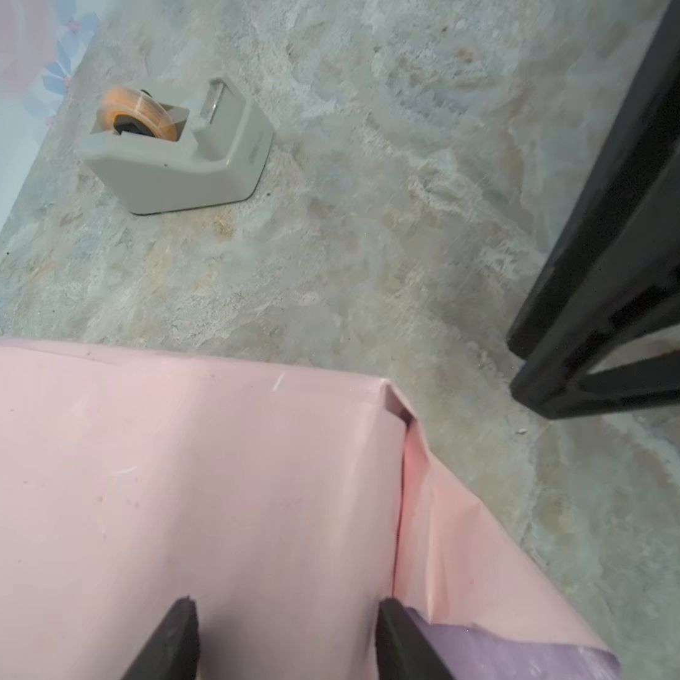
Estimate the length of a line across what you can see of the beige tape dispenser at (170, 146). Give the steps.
Physical size ≈ 12.1 cm
Edges: (82, 155), (273, 136)
Apparent size = √((273 - 82)² + (155 - 136)²) = 192 px
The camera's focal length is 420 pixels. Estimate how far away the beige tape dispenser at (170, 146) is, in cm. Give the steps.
Depth = focal length · physical size / apparent size = 420 · 12.1 / 192 = 26.5 cm
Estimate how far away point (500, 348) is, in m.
0.159
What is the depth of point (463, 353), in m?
0.165
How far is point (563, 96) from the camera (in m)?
0.181
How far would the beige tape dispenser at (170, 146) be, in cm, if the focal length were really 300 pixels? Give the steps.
Depth = focal length · physical size / apparent size = 300 · 12.1 / 192 = 18.9 cm
